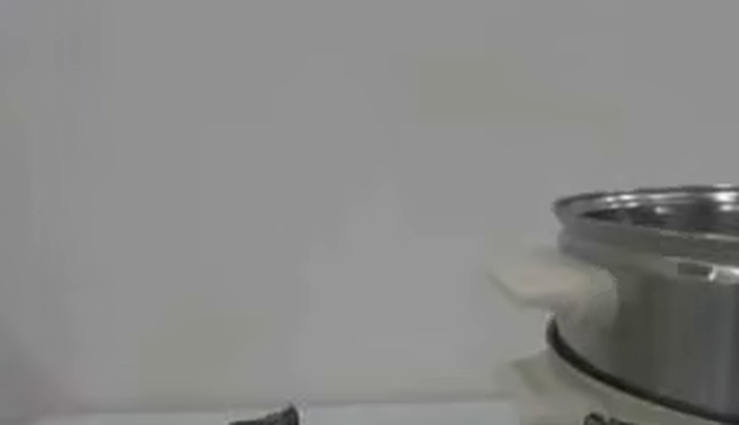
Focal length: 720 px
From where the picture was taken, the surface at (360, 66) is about 66.1cm away.
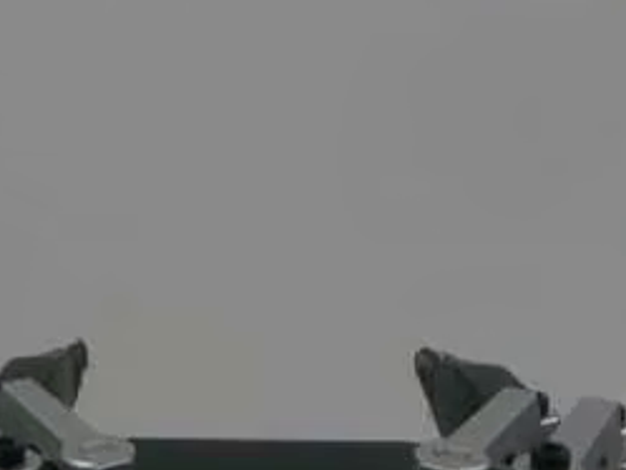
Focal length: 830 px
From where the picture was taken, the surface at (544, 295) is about 67.1cm away.
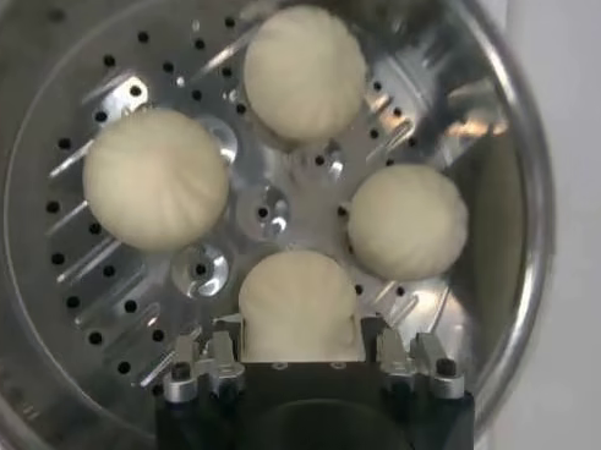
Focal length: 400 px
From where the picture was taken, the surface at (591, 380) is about 38.6cm away.
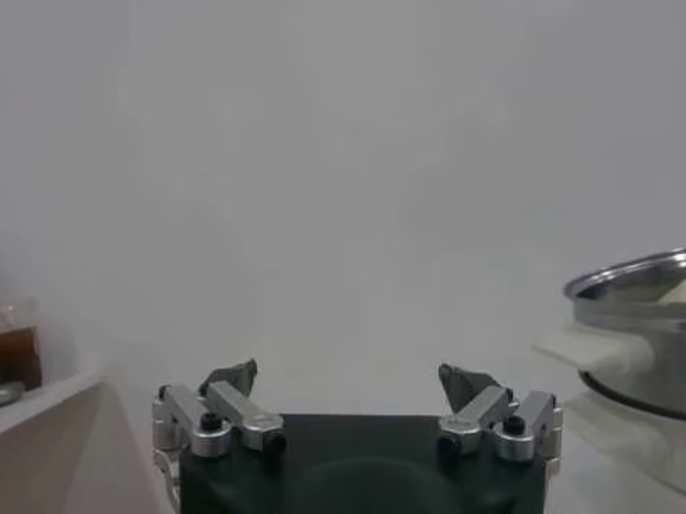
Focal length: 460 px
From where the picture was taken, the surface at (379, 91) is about 65.1cm away.
